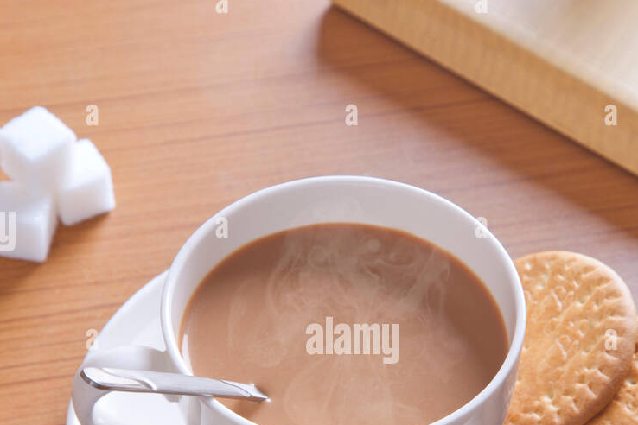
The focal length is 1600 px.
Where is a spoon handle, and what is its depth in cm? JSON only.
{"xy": [165, 383], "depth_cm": 39.5}
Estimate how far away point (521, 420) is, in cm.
43.3
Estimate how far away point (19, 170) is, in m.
0.512
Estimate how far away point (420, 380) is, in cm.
41.8
